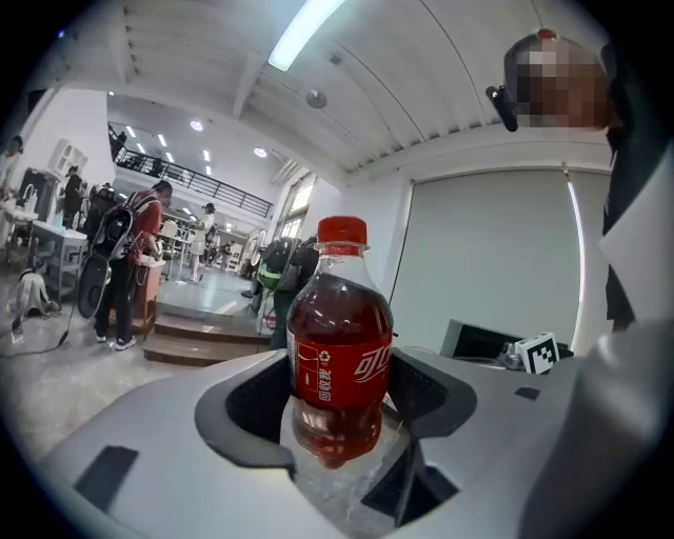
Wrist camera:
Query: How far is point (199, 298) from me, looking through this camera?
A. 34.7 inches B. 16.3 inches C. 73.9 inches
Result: C.
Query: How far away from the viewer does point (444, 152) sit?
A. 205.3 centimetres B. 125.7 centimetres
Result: B.
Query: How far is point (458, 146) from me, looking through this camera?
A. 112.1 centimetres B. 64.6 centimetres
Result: A.
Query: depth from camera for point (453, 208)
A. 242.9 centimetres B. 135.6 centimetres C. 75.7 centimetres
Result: B.
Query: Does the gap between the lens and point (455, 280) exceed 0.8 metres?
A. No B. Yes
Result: B.
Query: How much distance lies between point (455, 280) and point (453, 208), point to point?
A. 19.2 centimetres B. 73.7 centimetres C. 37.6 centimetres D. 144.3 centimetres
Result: B.
